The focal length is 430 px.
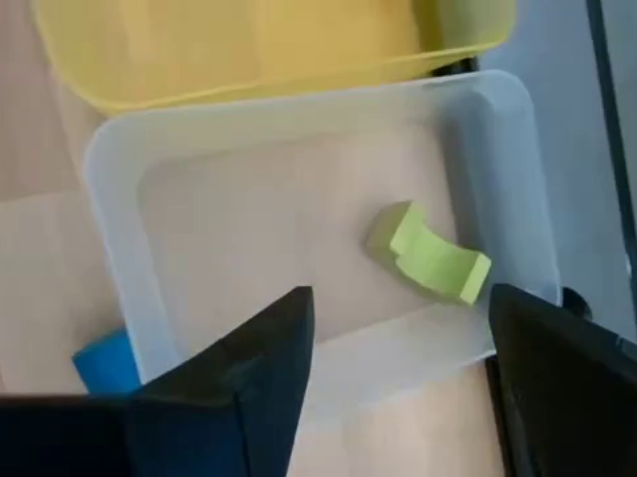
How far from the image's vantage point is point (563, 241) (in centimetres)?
28.3

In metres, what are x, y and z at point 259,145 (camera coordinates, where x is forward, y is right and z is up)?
(0.224, -0.030, 0.048)

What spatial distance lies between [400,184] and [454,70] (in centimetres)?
6.7

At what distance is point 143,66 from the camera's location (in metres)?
0.208

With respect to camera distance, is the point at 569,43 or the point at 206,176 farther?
the point at 569,43

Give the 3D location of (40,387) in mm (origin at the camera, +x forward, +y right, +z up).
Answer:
(201, -122, -66)

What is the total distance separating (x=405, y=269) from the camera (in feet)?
0.770

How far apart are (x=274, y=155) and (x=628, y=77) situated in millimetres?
272

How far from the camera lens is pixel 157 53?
210mm

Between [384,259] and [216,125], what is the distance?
0.350ft

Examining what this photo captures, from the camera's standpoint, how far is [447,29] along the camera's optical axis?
9.09 inches

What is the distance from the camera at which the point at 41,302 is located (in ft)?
0.656

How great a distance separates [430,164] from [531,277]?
8.6cm

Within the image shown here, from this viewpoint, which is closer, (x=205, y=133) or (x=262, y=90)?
(x=262, y=90)

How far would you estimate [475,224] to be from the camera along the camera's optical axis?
249 mm

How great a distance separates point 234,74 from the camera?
0.220 m
